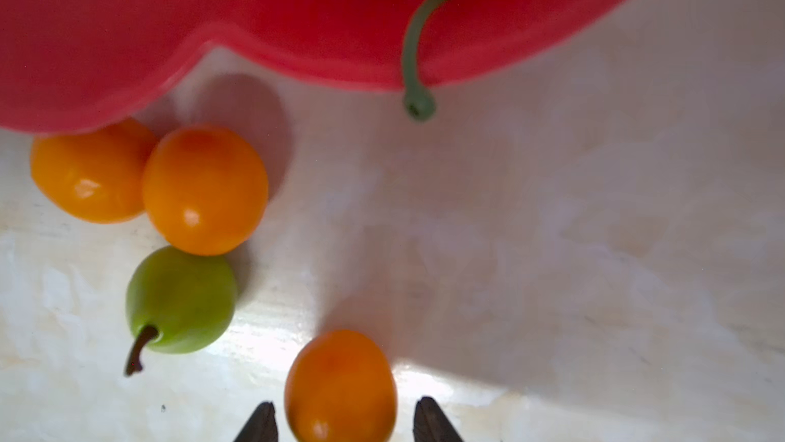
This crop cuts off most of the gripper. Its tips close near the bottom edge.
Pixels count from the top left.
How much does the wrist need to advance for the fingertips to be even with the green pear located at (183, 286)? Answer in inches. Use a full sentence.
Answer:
The approach-axis offset between the TCP and the green pear located at (183, 286) is 0.6 in.
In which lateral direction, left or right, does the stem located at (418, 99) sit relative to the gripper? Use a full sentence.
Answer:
Horizontally, the stem located at (418, 99) is offset from the gripper to the right.
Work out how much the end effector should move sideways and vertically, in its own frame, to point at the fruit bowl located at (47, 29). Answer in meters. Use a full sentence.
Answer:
It's 0.057 m to the left and 0.089 m up in the gripper's frame.
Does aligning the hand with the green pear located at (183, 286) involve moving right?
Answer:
no
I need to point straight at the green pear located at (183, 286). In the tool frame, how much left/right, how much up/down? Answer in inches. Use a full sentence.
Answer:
The gripper should go 1.7 in to the left and 1.2 in up.
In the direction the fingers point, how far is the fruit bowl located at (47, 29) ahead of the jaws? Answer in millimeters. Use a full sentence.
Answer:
The approach-axis offset between the TCP and the fruit bowl located at (47, 29) is 15 mm.
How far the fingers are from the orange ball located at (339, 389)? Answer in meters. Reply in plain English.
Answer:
Straight-line range from the fingertips to the orange ball located at (339, 389): 0.009 m.
